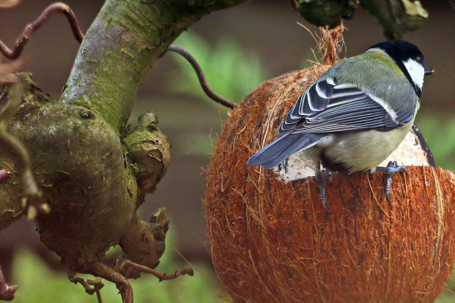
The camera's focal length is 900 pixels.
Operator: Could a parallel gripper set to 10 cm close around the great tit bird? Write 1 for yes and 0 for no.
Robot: 1
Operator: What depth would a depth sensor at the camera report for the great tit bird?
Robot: 44.4 cm
